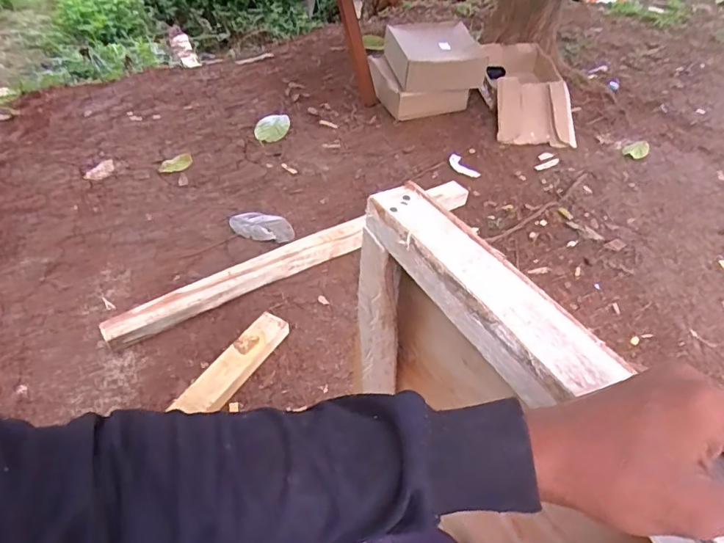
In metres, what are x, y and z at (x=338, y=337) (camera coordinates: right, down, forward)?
(-0.046, 0.127, 1.001)

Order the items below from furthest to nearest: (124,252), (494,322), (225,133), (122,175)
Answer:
1. (225,133)
2. (122,175)
3. (124,252)
4. (494,322)

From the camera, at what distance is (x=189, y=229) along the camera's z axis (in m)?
1.20

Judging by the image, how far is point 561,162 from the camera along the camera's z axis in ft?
4.97

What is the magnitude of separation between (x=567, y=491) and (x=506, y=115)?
1.55 meters

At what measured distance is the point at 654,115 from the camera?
69.60 inches

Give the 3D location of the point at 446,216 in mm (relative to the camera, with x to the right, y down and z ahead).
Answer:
(75, -49, 459)

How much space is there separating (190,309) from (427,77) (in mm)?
1041

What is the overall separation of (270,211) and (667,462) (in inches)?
44.10

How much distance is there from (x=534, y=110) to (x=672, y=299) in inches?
30.96

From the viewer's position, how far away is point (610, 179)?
1.47 m

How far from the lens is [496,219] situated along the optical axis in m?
1.29

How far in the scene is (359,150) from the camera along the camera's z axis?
152.4 cm

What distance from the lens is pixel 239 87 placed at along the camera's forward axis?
1675 mm

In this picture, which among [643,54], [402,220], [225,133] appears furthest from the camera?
[643,54]

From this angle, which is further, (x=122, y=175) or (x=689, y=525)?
(x=122, y=175)

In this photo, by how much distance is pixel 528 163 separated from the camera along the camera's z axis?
59.76 inches

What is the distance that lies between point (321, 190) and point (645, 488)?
1151mm

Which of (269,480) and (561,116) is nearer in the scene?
(269,480)

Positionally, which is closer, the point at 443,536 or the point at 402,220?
the point at 402,220

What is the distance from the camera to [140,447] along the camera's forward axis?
28.9 centimetres

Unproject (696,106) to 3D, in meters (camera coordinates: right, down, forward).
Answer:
(1.184, -0.586, 1.838)

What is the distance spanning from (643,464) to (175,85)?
179.7 centimetres
